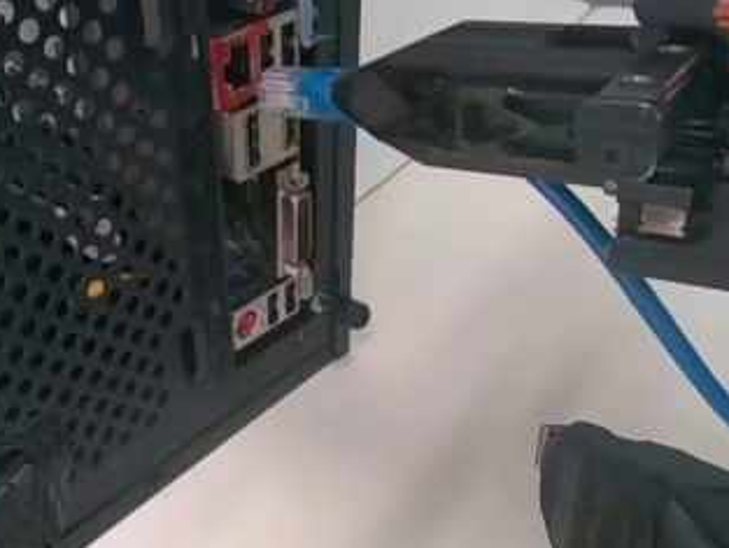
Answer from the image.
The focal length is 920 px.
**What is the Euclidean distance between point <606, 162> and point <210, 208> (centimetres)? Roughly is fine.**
12 centimetres

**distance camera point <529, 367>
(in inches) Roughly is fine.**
13 inches

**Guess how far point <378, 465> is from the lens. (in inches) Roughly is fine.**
11 inches

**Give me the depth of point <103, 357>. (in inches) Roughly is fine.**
9 inches

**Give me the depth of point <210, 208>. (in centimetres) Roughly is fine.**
25 centimetres

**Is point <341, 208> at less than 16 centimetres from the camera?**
nope

